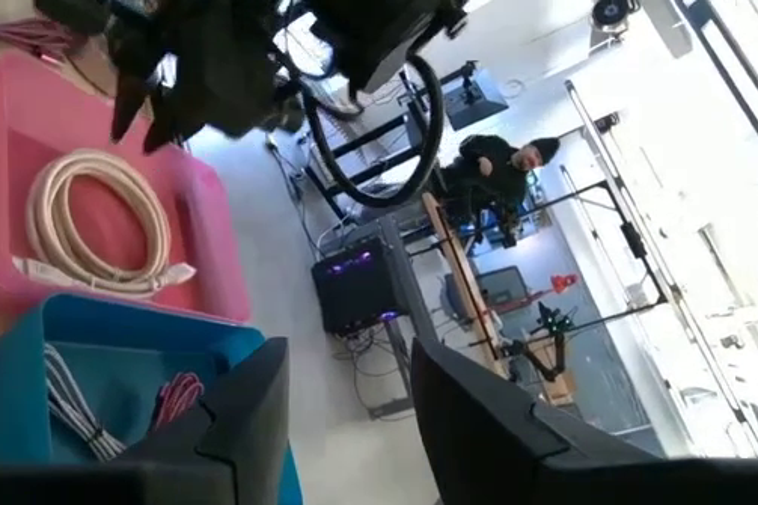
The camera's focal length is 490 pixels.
> Please say distance from gripper finger tip until the pink bin at pixel x=32, y=119.
42.7 centimeters
> Approach-axis distance from fingertips to the blue bin at pixel x=128, y=345, please.
28.1 centimeters
> How far across, left or right, is the blue bin at pixel x=128, y=345 from the jaws?
Left by 17.0 centimeters
